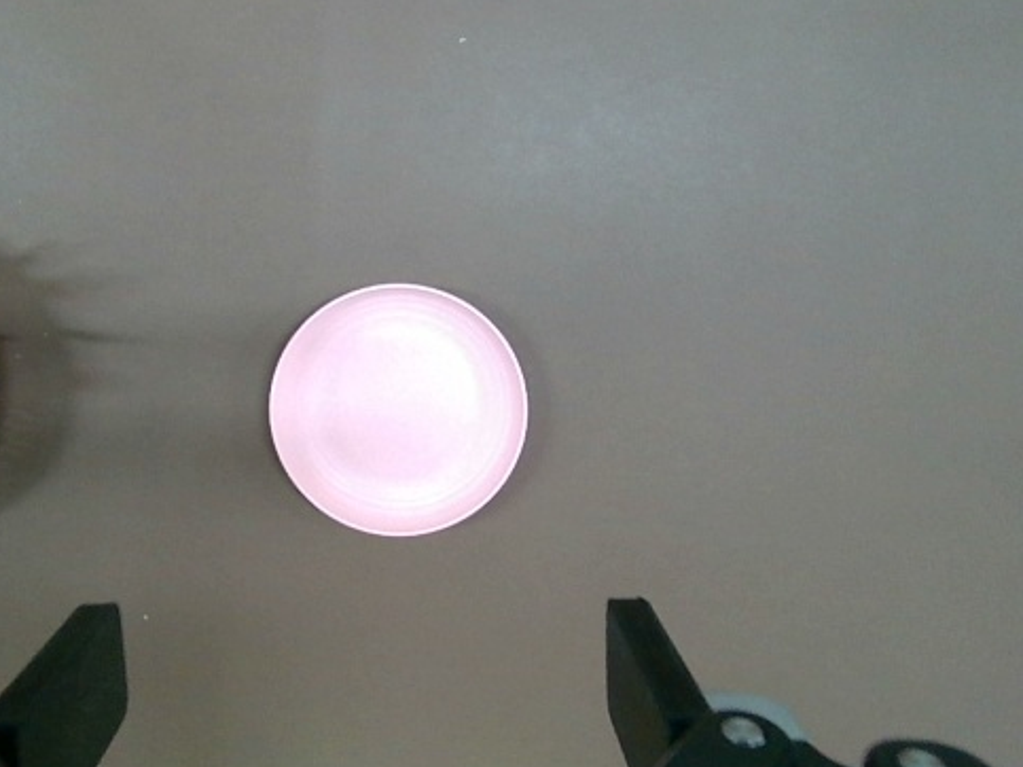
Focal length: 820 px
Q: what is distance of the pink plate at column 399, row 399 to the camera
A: 64.1 centimetres.
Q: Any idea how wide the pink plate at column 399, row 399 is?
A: 19.7 centimetres.
